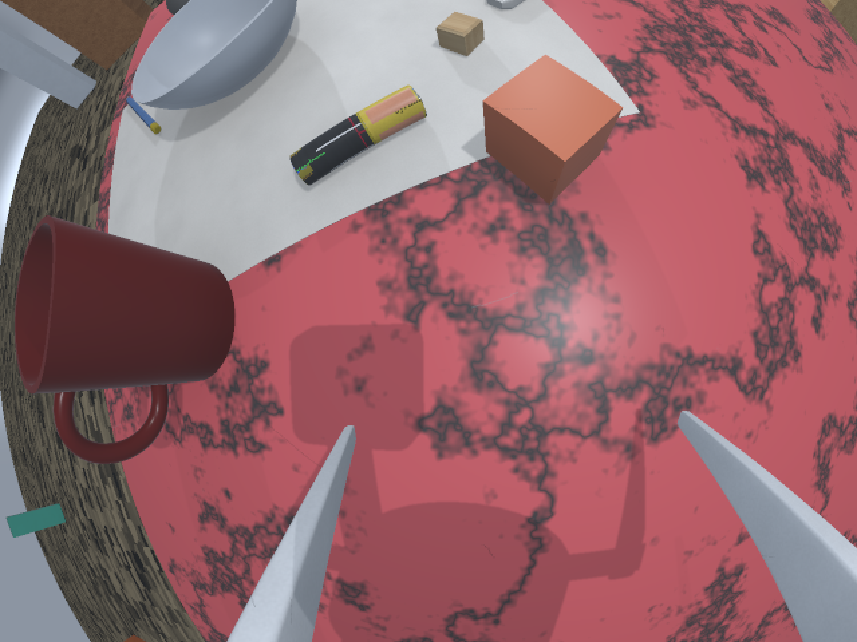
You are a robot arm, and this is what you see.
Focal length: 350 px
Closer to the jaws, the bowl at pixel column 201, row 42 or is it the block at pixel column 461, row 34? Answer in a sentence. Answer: Measured against the bowl and the block at pixel column 461, row 34, the gripper tips sit closer to the block.
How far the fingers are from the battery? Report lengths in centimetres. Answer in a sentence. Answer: The distance from the fingertips to the battery is 13.8 cm.
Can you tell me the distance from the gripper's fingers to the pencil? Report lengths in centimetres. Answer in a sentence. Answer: The pencil lies roughly 35.8 cm from the fingertips.
